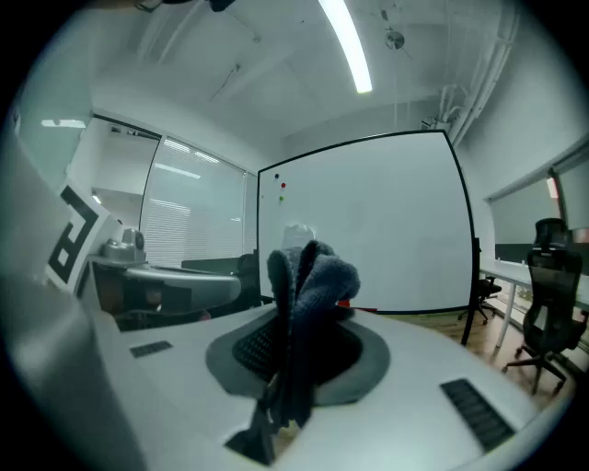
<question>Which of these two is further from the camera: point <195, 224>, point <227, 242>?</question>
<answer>Point <227, 242></answer>
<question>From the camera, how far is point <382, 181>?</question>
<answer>1.9 feet</answer>
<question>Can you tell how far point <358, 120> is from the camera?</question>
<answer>7.0 feet</answer>
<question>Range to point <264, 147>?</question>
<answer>7.8 feet</answer>
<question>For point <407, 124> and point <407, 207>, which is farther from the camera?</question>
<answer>Point <407, 124></answer>
